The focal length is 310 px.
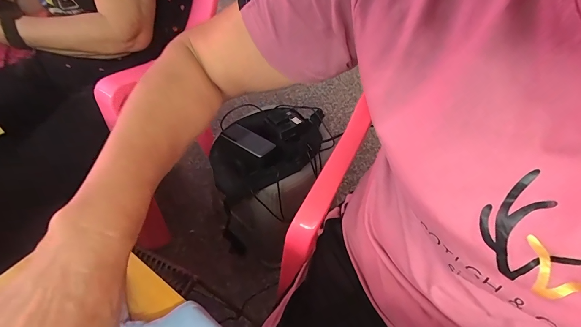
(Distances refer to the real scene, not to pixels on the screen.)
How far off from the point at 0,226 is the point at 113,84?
0.387m

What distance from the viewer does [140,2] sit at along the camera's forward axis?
0.629 m

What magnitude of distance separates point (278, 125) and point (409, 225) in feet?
1.514

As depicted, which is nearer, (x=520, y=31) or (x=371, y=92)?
(x=520, y=31)

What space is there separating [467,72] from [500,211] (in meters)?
0.089

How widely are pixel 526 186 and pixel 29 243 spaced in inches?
35.01

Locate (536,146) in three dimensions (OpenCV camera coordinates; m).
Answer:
(0.142, -0.010, 0.178)

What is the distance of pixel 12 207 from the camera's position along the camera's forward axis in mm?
628

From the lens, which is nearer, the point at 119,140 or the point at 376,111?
the point at 376,111

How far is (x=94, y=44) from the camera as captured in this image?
588 mm

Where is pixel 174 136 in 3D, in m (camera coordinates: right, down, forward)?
(-0.110, -0.025, 0.294)

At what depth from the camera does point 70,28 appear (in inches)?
22.31

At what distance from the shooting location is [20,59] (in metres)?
0.681

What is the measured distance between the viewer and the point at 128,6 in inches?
24.60

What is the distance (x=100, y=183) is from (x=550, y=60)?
0.286 meters

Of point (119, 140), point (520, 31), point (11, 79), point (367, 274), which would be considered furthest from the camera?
point (11, 79)

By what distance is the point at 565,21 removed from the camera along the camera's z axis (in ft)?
0.476

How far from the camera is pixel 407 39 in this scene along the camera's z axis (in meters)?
0.194

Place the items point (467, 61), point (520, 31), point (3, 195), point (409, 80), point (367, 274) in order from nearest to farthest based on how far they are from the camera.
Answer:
1. point (520, 31)
2. point (467, 61)
3. point (409, 80)
4. point (367, 274)
5. point (3, 195)

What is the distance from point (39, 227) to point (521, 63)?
2.855ft

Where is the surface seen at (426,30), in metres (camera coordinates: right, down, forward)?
(0.082, -0.080, 0.186)

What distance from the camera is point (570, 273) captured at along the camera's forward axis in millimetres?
178

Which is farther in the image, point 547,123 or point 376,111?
point 376,111
